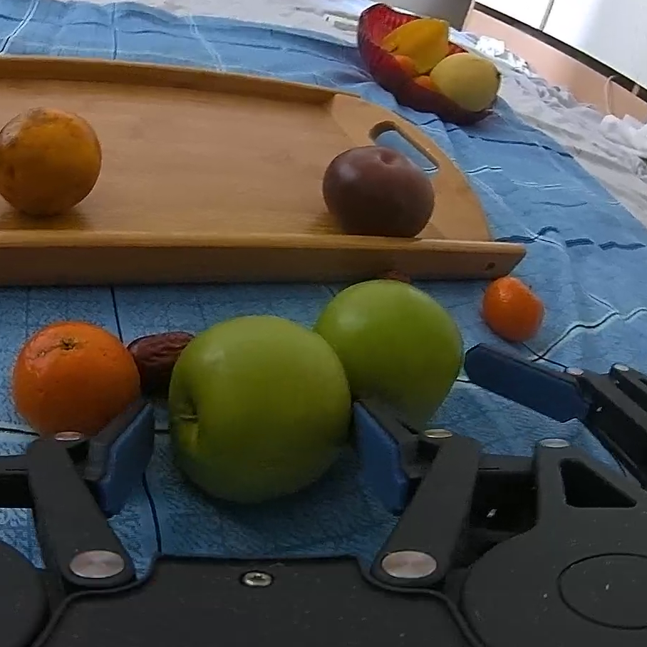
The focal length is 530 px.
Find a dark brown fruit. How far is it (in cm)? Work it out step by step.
Position in the image: (377, 193)
Edges: (322, 185), (435, 193)
Apparent size = √((435 - 322)² + (193 - 185)²) = 113 px
Real size ≈ 6.5 cm
Distance = focal length × real size / apparent size = 530 × 6.5 / 113 = 30.5 cm
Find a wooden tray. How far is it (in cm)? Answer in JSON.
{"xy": [188, 254], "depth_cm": 23.1}
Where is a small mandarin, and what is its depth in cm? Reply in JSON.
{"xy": [512, 307], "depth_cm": 26.2}
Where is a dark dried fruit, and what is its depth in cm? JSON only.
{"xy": [156, 353], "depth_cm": 18.2}
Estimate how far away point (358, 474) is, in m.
0.184
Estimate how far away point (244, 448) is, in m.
0.133
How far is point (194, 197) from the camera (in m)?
0.298
